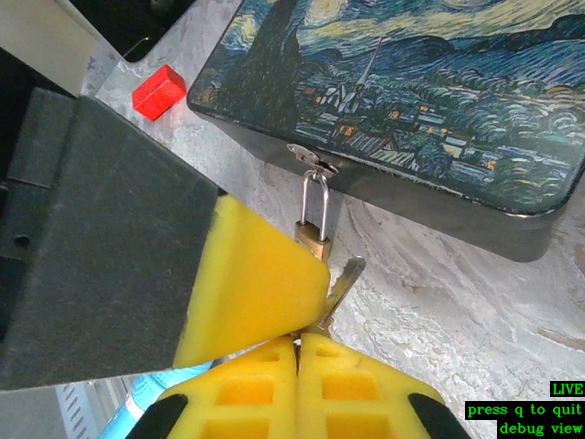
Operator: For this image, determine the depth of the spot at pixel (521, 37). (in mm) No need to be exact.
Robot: 148mm
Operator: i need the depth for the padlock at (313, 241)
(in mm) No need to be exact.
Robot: 239mm
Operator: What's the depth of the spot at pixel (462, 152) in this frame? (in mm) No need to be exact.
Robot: 146mm
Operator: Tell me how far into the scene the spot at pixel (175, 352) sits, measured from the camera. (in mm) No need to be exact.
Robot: 67mm
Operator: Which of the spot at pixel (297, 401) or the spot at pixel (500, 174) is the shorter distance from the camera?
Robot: the spot at pixel (297, 401)
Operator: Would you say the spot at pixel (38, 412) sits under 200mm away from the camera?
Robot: no
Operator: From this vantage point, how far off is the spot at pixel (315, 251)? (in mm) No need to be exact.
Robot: 241mm
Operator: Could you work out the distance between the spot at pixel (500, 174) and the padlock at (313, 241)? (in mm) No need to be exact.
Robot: 127mm
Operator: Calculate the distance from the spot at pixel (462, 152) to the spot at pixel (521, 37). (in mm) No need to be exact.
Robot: 56mm
